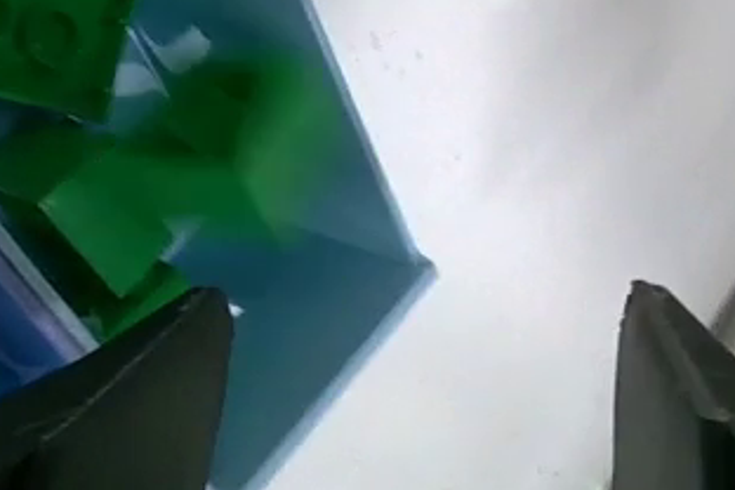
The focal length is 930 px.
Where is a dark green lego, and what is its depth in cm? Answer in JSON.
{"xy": [74, 201], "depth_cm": 18.9}
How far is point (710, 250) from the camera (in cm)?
57.6
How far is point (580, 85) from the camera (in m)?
0.405
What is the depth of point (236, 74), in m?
0.199
